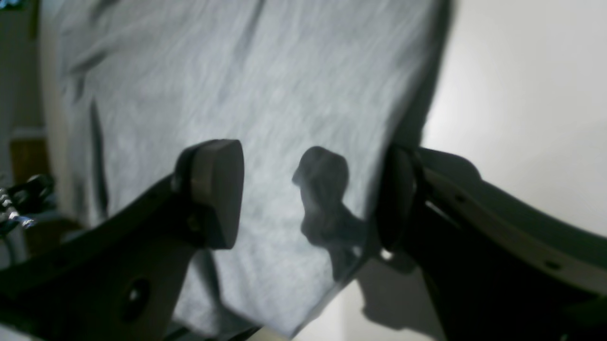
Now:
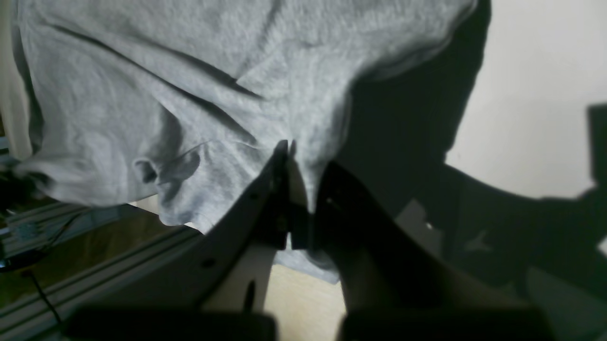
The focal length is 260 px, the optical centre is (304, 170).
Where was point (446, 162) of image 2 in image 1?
moved
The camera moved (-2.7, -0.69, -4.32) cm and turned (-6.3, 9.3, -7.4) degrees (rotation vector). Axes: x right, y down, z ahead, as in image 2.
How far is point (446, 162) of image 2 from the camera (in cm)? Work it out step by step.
Same point in image 1: it moved, so can't triangulate
Depth: about 13.3 cm
